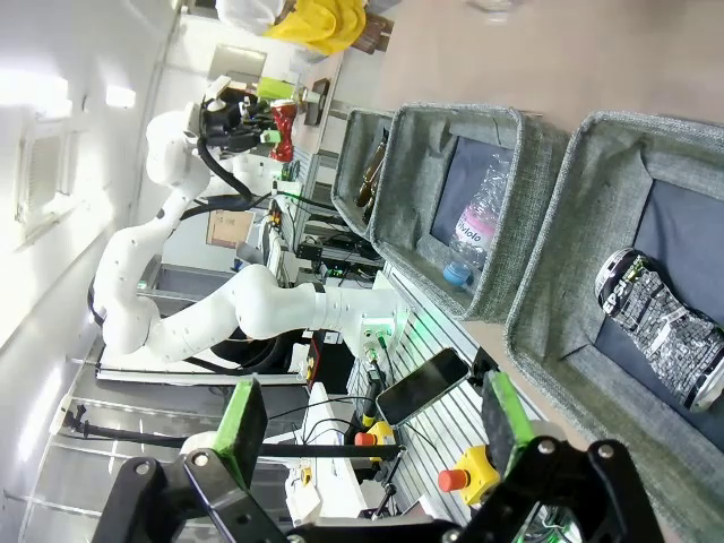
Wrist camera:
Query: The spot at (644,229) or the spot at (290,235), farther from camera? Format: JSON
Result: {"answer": "spot at (290,235)"}
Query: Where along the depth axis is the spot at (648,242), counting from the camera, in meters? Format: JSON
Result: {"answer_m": 0.28}
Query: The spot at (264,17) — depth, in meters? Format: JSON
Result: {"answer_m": 1.88}
